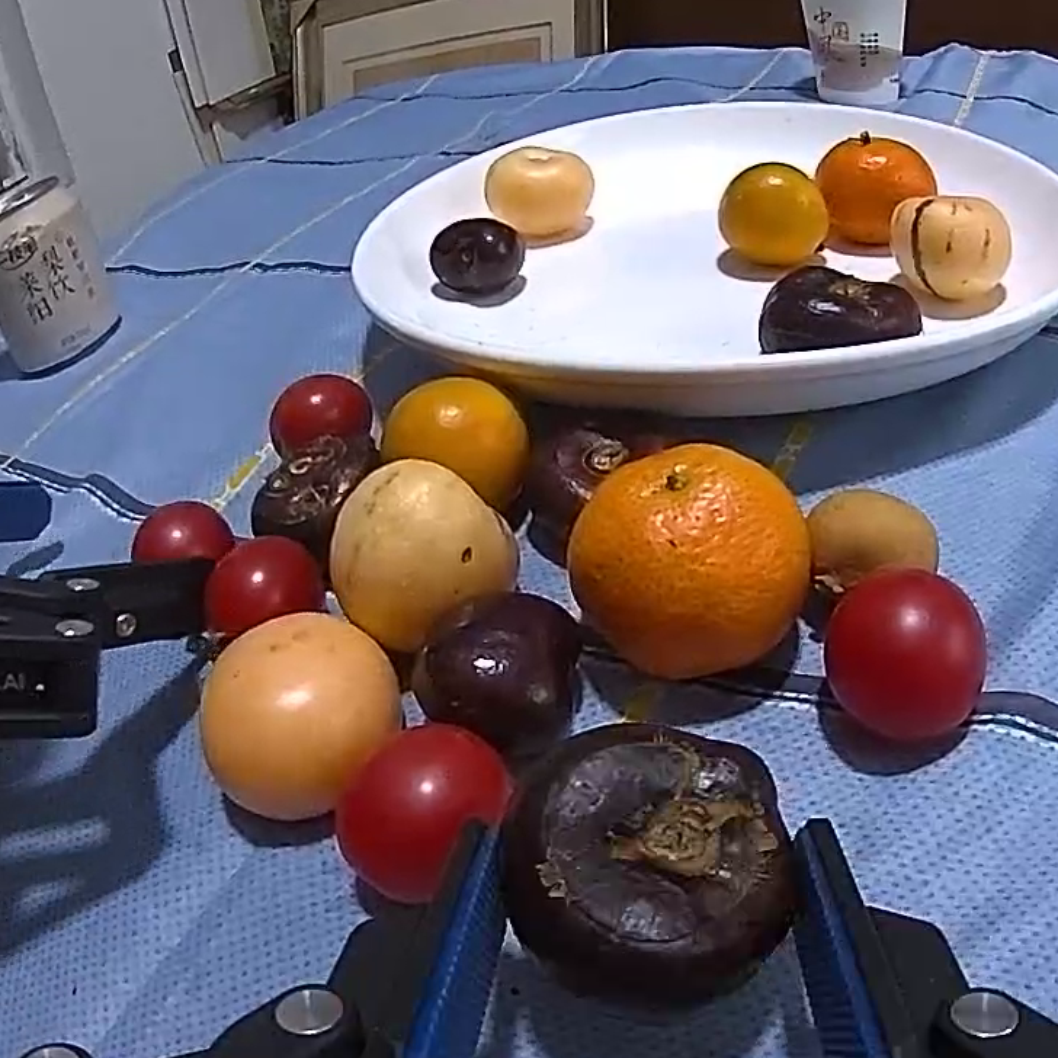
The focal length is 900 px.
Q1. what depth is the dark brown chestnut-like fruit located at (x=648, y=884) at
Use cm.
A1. roughly 11.0cm

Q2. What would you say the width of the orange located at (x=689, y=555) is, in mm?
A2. roughly 45mm

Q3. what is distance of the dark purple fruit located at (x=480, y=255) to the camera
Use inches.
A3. roughly 11.2in

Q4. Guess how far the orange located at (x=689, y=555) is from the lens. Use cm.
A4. roughly 15.8cm

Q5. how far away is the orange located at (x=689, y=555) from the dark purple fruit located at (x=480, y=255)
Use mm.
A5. roughly 181mm

